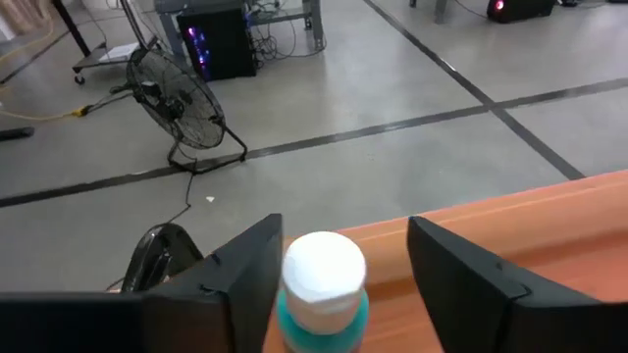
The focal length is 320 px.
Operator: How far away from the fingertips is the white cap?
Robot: It measures 0.023 m.
